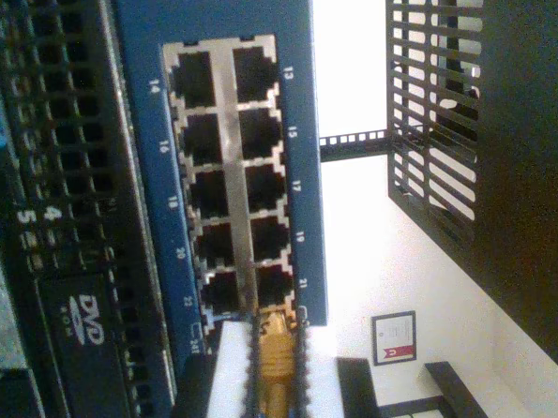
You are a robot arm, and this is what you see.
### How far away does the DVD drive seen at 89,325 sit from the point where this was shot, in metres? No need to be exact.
0.14 metres

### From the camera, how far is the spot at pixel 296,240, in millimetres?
154 millimetres

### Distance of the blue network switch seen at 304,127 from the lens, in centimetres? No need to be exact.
14 centimetres

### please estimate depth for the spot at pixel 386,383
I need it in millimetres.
4831 millimetres

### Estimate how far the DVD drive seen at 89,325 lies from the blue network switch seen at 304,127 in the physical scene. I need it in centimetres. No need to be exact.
7 centimetres

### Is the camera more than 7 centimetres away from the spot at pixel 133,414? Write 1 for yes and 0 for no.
1

